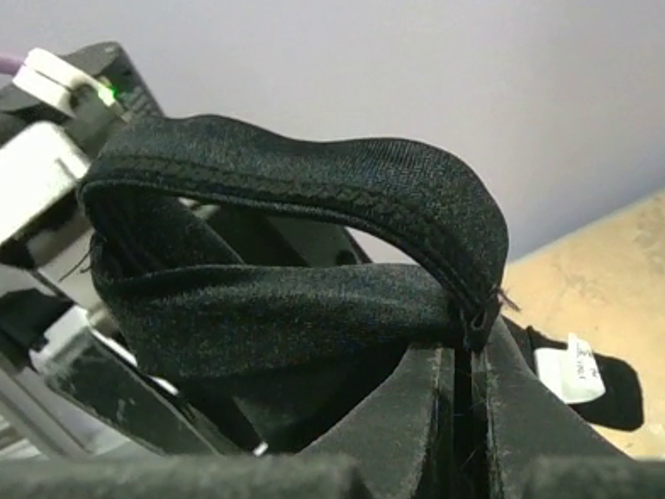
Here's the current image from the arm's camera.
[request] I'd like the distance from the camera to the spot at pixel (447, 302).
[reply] The spot at pixel (447, 302) sits about 4.8in away.
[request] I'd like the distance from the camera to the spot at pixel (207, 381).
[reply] The spot at pixel (207, 381) sits about 6.4in away.
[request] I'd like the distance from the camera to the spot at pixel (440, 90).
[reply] The spot at pixel (440, 90) sits about 30.8in away.
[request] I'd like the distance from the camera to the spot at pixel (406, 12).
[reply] The spot at pixel (406, 12) sits about 28.9in away.
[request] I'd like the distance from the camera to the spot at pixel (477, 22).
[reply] The spot at pixel (477, 22) sits about 29.6in away.
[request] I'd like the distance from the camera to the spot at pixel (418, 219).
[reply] The spot at pixel (418, 219) sits about 4.4in away.
